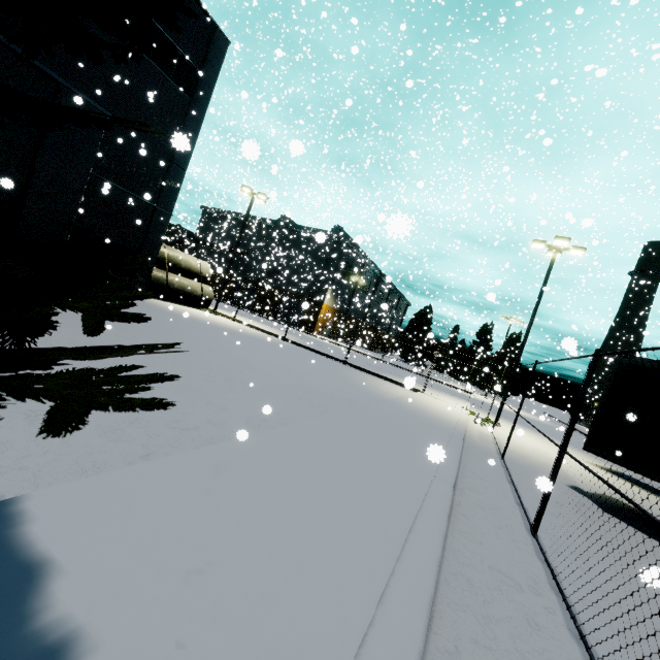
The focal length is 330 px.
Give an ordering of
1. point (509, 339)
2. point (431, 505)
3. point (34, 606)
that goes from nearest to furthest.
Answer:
point (34, 606)
point (431, 505)
point (509, 339)

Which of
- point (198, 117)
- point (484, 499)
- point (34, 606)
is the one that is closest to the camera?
point (34, 606)

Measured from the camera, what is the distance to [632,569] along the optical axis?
217 inches

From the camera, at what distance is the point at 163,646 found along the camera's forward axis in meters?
1.77

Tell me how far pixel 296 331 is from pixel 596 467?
3480cm

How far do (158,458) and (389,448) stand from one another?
4.35 meters

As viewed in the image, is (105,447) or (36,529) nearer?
(36,529)

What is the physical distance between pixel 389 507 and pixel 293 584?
2.00 metres

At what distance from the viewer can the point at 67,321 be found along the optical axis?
27.9 feet

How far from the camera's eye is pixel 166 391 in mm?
5941

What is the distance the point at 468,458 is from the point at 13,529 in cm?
880

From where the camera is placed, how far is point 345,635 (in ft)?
7.20

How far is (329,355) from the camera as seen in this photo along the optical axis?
917 inches

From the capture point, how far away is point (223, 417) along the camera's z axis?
5648 millimetres

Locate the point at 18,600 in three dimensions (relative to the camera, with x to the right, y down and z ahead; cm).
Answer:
(-165, 143, 175)

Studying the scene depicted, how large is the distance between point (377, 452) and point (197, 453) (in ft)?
11.3

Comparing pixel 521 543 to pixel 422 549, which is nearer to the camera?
pixel 422 549

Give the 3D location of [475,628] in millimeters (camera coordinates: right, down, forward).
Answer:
(1260, 2578, 2850)

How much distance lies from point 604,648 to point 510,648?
1.24 m

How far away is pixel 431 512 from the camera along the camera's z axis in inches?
171

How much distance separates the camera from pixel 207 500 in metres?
3.08

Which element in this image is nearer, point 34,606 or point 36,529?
point 34,606

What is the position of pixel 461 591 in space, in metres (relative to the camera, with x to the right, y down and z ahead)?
(1.30, 2.59, 3.27)
